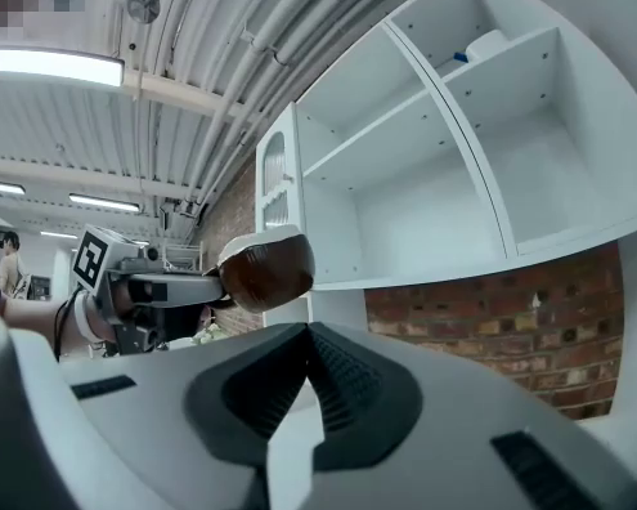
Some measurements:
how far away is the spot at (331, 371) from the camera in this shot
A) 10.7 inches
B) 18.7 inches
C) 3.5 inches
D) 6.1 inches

C

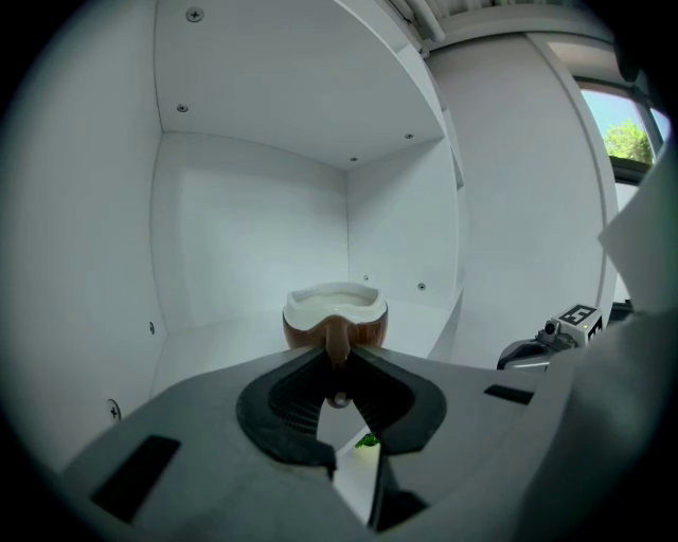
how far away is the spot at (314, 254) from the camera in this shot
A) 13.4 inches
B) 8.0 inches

A

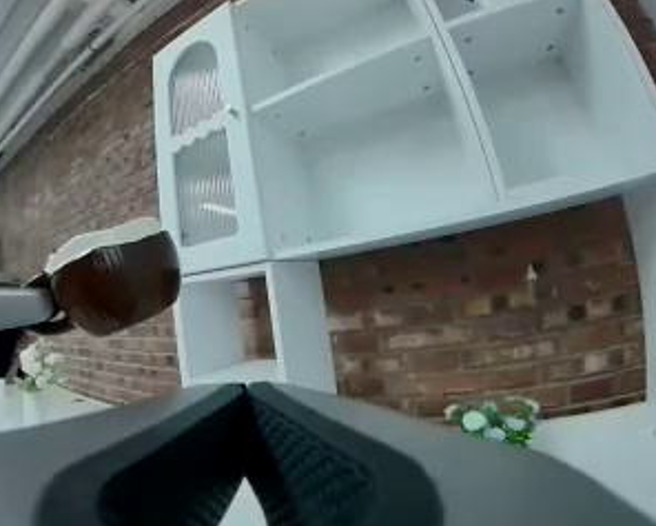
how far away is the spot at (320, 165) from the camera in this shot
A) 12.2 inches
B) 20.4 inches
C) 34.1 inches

C

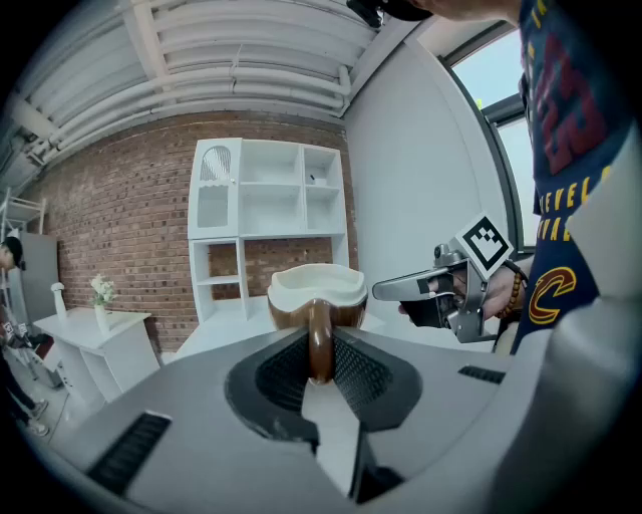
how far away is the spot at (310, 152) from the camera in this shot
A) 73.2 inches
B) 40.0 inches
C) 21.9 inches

B

